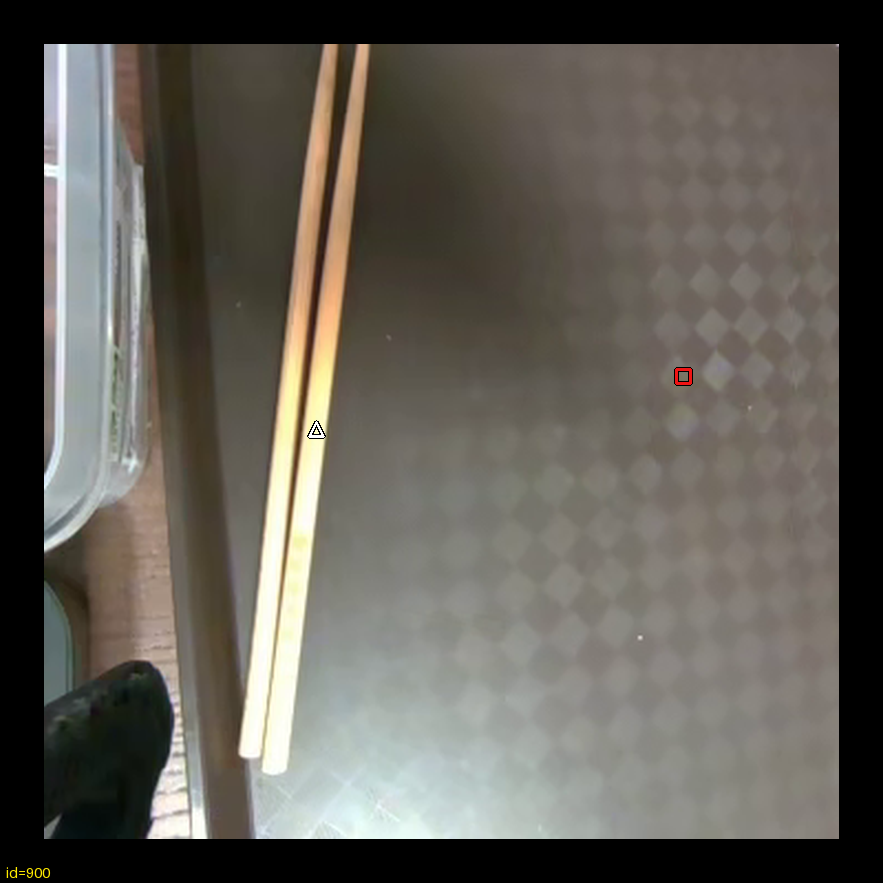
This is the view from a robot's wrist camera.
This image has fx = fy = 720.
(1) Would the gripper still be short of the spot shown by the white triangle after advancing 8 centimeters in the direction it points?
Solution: yes
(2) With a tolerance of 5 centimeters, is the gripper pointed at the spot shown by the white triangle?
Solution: no
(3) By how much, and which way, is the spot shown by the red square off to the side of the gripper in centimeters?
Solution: 6.6 centimeters right
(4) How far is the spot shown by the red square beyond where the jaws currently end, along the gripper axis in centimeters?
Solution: 18.5 centimeters
